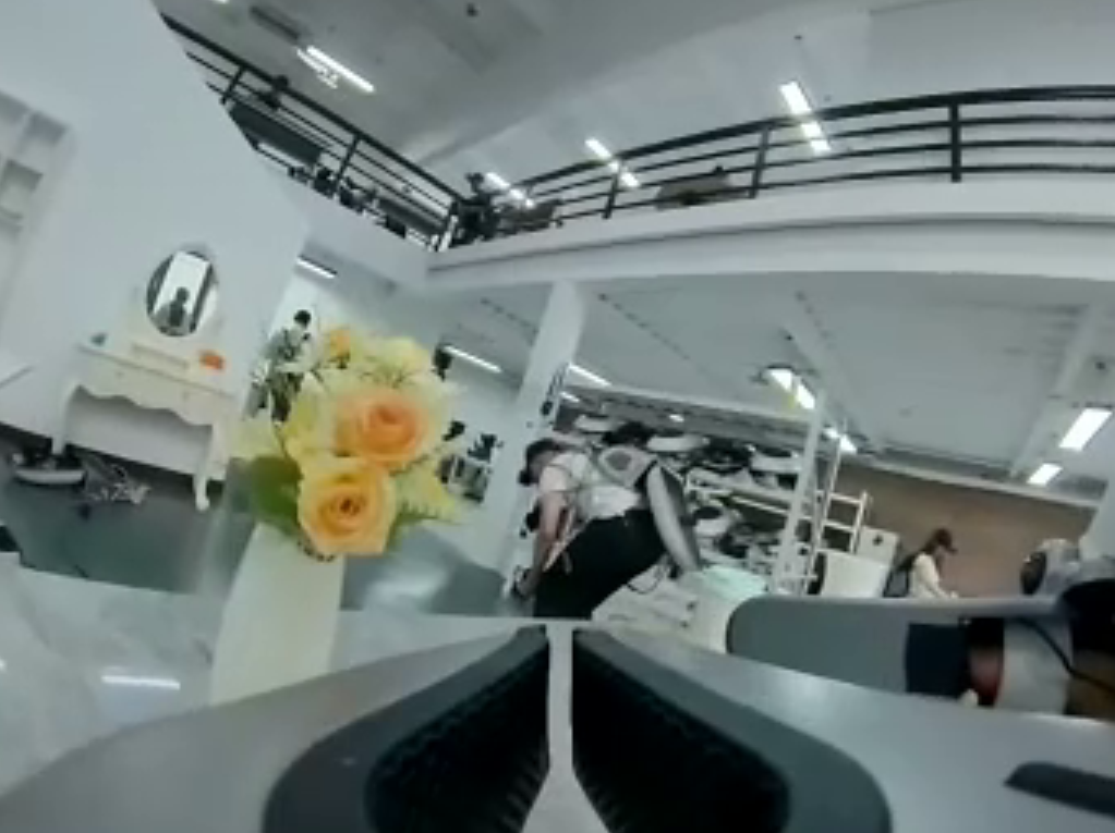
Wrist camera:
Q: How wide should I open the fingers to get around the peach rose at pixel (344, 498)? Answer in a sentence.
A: The width of the peach rose at pixel (344, 498) is 0.039 m.
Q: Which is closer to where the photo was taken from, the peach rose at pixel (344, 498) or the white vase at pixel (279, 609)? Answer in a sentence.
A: When the peach rose at pixel (344, 498) and the white vase at pixel (279, 609) are compared by distance to the camera, the closer is the peach rose.
